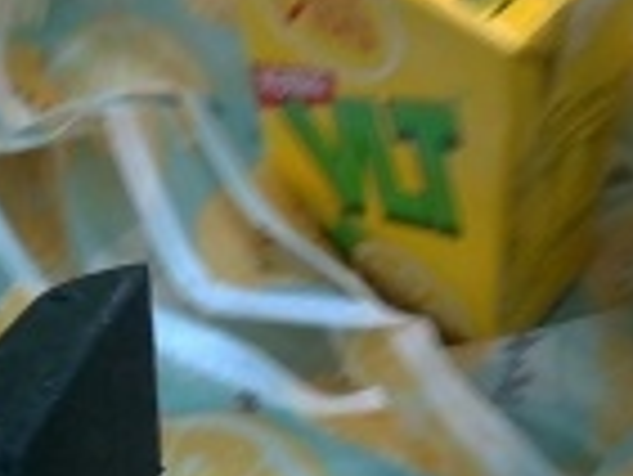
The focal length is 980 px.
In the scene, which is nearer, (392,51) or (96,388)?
(96,388)

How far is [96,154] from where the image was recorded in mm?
231

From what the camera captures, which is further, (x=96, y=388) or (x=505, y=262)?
(x=505, y=262)

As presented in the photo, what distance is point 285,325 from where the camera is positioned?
193mm

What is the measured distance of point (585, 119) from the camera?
0.17 meters

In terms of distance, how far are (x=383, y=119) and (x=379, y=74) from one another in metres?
0.01

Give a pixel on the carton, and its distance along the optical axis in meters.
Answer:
(442, 42), 0.148 meters

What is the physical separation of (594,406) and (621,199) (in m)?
0.04

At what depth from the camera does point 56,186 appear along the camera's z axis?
236mm

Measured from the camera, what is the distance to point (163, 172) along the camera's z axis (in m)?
0.22

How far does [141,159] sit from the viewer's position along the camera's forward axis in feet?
0.73

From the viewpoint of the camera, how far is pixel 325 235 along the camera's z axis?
21.7 centimetres

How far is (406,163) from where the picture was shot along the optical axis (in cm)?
17.8

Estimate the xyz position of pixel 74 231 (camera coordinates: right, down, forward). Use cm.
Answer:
(-5.6, -0.1, 23.4)

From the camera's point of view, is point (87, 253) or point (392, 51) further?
point (87, 253)

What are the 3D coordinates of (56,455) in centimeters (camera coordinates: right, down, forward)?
(-1.9, 1.6, 7.4)

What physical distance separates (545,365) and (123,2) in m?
0.14

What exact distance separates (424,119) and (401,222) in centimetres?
3.3
